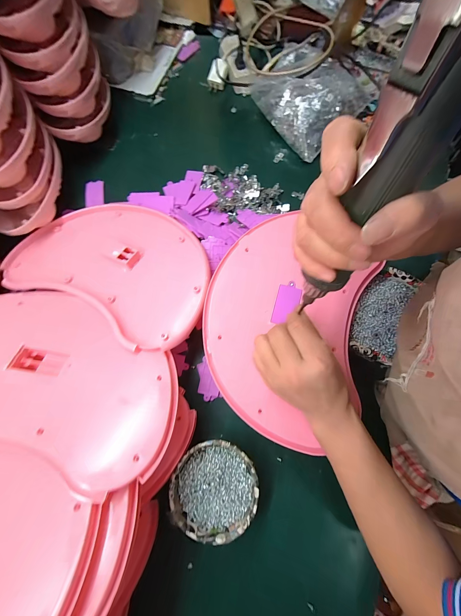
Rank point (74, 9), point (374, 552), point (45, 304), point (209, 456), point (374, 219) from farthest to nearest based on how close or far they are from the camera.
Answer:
point (74, 9)
point (45, 304)
point (209, 456)
point (374, 552)
point (374, 219)

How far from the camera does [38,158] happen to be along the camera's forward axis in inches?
16.69

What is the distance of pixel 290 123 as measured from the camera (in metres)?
0.493

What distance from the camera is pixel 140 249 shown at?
16.59 inches

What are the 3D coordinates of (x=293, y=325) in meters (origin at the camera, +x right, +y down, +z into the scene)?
(0.064, 0.019, 0.232)

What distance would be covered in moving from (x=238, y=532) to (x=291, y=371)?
0.236 metres

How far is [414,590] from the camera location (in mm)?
192

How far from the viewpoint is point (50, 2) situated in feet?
1.278

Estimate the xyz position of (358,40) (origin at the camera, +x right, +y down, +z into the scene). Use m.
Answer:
(0.264, -0.541, 0.506)

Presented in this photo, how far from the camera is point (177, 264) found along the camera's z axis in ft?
1.353

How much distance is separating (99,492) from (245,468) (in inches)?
7.03

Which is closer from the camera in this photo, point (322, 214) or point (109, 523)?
point (322, 214)

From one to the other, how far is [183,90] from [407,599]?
923mm

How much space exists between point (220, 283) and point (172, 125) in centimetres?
47.2

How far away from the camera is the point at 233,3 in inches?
23.43

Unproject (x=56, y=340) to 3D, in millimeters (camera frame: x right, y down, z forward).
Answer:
(-233, 47, 325)

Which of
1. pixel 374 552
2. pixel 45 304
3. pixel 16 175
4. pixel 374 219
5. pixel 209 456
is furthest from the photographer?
pixel 16 175

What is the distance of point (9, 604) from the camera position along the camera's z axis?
0.189 meters

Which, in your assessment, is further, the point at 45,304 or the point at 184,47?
the point at 184,47

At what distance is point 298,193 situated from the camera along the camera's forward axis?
18.76 inches

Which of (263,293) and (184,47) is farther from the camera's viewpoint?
(184,47)

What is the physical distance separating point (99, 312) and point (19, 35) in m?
0.405

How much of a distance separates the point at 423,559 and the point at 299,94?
70.8 centimetres
